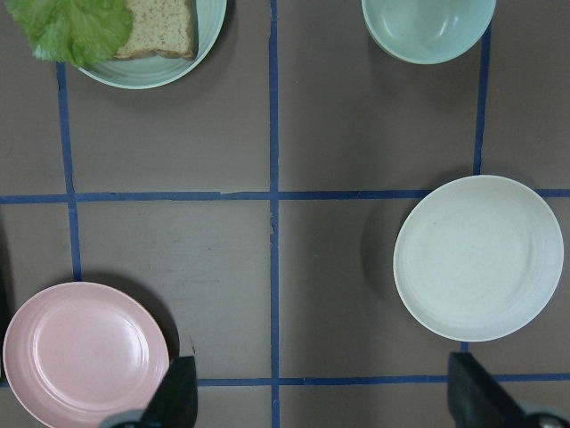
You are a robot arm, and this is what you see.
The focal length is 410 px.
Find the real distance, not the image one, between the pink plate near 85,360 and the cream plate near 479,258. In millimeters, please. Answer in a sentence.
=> A straight line from the pink plate near 85,360 to the cream plate near 479,258 would be 509 mm long.
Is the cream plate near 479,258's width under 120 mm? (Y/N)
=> N.
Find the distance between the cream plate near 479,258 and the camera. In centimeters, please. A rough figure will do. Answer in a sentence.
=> In camera coordinates, the cream plate near 479,258 has a depth of 51 cm.
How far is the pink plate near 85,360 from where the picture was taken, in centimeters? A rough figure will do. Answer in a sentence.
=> The camera sees the pink plate near 85,360 at a depth of 52 cm.
